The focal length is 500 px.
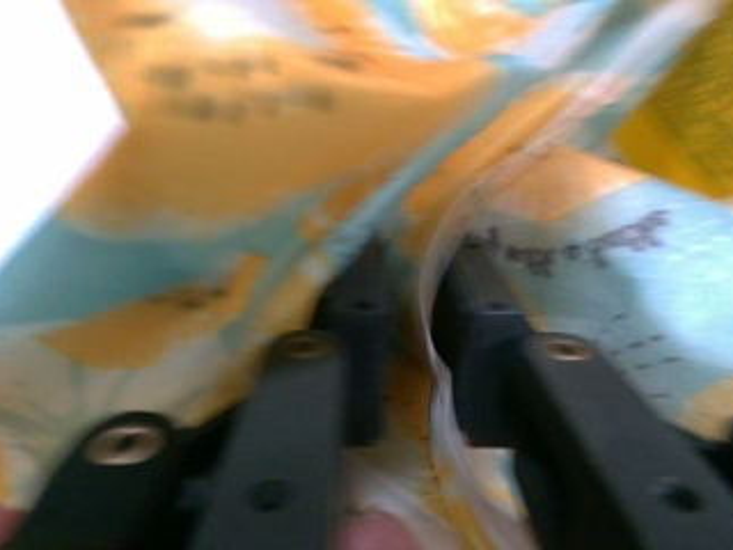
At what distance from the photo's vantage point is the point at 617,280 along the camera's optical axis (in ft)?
0.313

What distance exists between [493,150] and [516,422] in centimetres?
5.3

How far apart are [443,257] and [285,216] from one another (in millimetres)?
31

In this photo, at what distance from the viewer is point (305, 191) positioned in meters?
0.093

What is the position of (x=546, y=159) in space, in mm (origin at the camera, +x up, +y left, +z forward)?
(24, -37, 102)

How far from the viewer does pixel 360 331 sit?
7.7 cm

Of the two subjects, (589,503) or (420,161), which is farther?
(420,161)

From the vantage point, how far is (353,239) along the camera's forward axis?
9.5 centimetres

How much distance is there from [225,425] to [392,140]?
2.27 inches

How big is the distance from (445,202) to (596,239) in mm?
30

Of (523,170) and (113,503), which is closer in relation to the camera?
(113,503)

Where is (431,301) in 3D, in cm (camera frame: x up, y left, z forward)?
(-0.5, -1.2, 9.3)

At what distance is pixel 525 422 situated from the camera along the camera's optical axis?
0.068m

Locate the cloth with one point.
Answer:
(266, 127)

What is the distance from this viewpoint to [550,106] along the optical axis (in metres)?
0.099

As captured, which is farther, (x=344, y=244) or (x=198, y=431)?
(x=344, y=244)

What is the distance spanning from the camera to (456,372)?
79mm

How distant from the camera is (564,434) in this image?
0.057 meters
